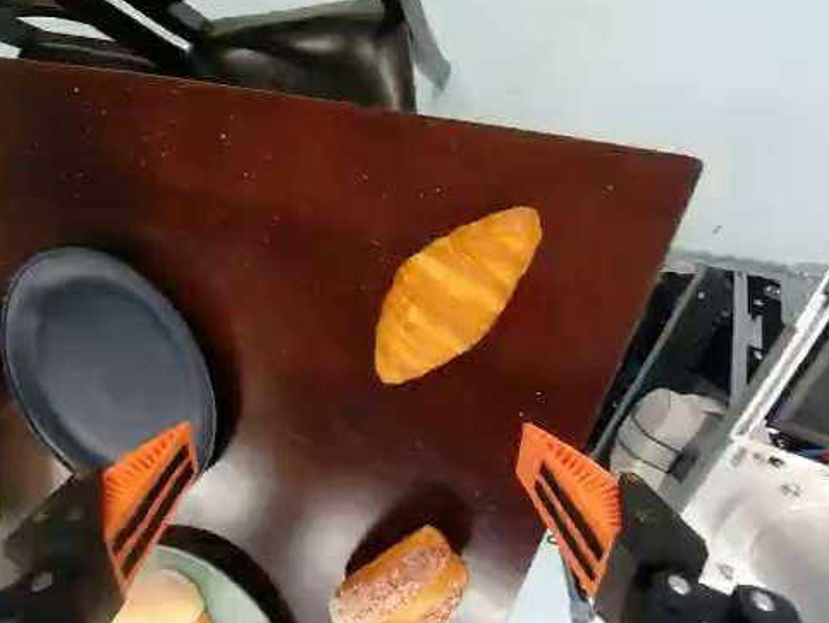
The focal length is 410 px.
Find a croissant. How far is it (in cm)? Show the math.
Location: (456, 295)
Endpoints: (376, 345), (542, 234)
Size in pixels = sqrt((542 - 376)**2 + (345 - 234)**2) = 200 px
True size ~ 12.1 cm
Depth = focal length * true size / size in pixels = 410 * 12.1 / 200 = 24.8 cm
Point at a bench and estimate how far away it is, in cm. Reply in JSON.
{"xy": [272, 181], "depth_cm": 29.9}
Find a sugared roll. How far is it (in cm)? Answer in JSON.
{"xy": [401, 594], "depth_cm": 30.3}
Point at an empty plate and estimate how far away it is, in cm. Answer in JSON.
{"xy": [109, 353], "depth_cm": 39.0}
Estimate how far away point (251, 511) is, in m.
0.400
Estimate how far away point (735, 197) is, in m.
0.773
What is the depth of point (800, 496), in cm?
41.9
